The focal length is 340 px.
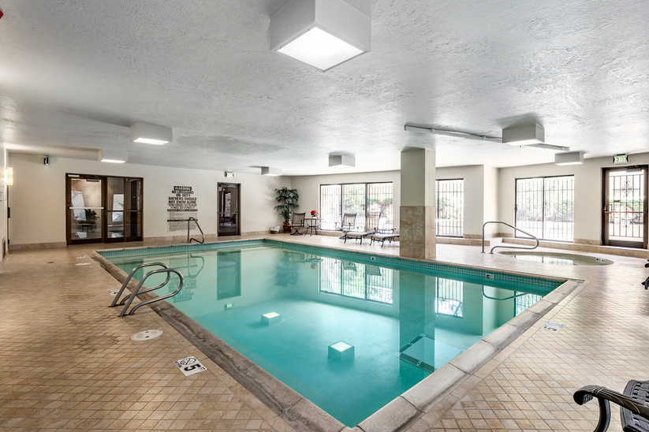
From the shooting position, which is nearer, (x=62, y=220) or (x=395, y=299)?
(x=395, y=299)

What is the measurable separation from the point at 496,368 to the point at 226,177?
11351 millimetres

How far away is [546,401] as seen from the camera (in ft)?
6.30

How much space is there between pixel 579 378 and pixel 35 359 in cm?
391

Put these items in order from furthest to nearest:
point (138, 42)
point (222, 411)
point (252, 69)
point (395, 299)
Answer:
point (395, 299) → point (252, 69) → point (138, 42) → point (222, 411)

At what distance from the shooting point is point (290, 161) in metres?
9.41

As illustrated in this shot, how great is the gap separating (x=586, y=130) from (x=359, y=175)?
25.3 feet

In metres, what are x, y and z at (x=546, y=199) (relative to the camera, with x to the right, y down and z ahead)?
(6.64, -0.51, 9.58)

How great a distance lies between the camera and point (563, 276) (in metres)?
5.19

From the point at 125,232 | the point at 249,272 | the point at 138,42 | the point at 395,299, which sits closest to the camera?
the point at 138,42

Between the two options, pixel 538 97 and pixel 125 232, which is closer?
pixel 538 97

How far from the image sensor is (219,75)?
3.25 metres

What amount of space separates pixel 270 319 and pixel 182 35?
3.22 metres

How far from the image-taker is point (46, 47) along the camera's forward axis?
2744 millimetres

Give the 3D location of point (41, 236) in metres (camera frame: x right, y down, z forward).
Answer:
(-7.25, 0.53, 9.24)

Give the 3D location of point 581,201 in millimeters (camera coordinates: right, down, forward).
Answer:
(6881, -392, 8532)

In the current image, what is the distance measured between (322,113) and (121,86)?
226 cm

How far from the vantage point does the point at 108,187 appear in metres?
10.2

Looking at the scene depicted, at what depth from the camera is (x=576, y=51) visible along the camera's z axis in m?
2.49

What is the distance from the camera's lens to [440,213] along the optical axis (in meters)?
11.4

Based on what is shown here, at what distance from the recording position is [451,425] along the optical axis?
174 centimetres

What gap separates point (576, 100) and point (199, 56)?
4.03 metres

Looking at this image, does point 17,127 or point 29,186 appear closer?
point 17,127
